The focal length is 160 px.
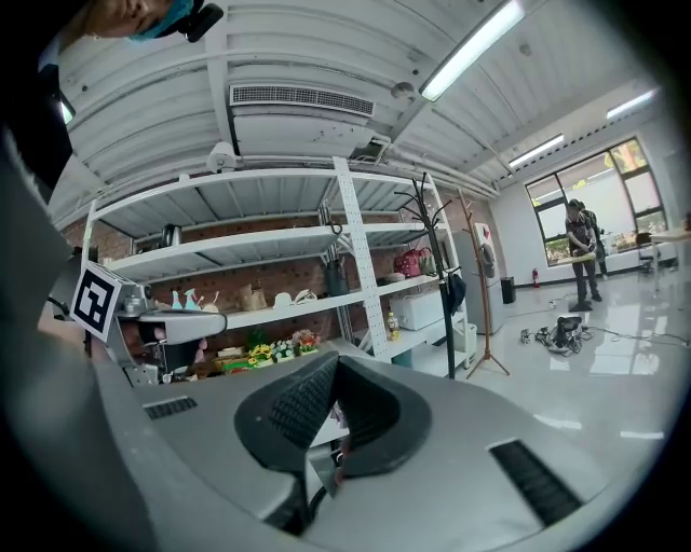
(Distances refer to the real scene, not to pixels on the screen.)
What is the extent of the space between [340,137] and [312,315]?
179.0cm

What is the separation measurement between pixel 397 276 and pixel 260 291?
0.963 metres

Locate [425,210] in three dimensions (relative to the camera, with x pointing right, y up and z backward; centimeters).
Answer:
(57.7, 43.9, -100.0)

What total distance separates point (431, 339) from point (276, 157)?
274.1 cm

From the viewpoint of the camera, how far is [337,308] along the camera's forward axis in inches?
58.74

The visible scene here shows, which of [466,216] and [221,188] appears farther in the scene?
[466,216]

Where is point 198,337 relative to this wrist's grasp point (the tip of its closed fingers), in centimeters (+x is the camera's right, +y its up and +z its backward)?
(-16.9, -2.5, -4.8)

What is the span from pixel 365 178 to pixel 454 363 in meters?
1.489

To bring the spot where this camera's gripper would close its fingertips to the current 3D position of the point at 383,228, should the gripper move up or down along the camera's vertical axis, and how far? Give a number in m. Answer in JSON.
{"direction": "up", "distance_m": 0.374}

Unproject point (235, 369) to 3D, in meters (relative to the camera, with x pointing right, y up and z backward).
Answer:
(-0.688, -0.618, -0.865)

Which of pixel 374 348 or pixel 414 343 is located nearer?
pixel 374 348

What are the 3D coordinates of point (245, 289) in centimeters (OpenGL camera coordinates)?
(-66.1, -10.2, -102.7)

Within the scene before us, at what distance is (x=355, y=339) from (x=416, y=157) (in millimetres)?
2290

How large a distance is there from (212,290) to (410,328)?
1702mm

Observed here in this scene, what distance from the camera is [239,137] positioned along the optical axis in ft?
3.457

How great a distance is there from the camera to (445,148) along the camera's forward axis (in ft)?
6.452

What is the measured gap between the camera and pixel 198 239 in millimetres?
1185

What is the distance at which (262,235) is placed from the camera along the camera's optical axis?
790 millimetres

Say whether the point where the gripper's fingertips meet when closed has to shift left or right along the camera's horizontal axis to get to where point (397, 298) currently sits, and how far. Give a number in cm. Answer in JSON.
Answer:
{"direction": "right", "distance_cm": 48.8}

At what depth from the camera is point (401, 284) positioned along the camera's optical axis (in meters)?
1.064

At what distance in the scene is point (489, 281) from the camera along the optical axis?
165.2cm

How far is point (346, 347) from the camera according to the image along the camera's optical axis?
119.5 cm

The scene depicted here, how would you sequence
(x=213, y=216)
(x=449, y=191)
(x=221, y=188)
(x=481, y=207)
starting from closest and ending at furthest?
1. (x=221, y=188)
2. (x=213, y=216)
3. (x=449, y=191)
4. (x=481, y=207)

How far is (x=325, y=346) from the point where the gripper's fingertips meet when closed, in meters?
1.309

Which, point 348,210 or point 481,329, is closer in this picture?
point 348,210

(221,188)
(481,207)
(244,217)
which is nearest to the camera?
(221,188)

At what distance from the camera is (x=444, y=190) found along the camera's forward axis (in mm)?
2587
